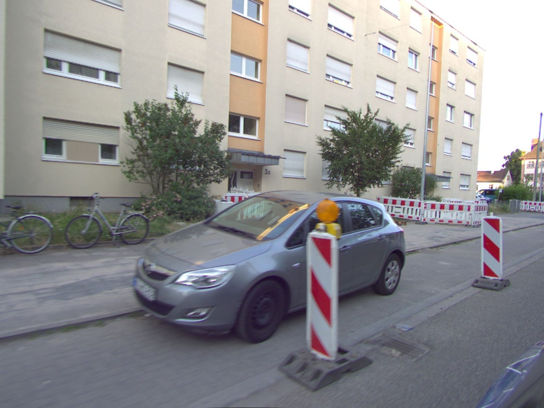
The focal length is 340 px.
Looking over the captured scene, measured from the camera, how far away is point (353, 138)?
16.5 m

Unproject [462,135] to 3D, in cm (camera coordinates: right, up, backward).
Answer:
(1675, 587, -3119)

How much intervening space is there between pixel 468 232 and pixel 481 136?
81.6 feet

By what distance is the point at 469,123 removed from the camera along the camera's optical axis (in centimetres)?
3290

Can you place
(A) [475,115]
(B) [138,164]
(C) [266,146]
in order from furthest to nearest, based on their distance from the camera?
(A) [475,115], (C) [266,146], (B) [138,164]

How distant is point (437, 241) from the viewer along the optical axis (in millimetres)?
10720

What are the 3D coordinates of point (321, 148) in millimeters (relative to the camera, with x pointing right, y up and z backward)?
(2751, 3027, -19276)

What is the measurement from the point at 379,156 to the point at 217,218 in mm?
13256

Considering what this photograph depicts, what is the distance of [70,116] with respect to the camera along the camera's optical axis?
1099cm

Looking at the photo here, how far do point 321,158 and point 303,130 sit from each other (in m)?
2.02

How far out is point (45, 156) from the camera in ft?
35.2

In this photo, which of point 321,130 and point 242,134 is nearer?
point 242,134

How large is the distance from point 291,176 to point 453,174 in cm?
1633

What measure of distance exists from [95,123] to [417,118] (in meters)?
22.6

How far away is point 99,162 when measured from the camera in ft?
38.3

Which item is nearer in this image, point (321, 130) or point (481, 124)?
point (321, 130)

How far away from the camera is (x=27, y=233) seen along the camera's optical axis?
5973 millimetres

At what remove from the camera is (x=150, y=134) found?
1027 centimetres

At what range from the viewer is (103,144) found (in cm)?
1229

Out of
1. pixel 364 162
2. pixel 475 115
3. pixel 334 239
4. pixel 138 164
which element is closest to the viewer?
pixel 334 239

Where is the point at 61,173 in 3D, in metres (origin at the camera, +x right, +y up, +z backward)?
(-7.15, 1.00, -10.95)

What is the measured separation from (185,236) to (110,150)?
10.3 metres

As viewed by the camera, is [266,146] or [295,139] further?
[295,139]
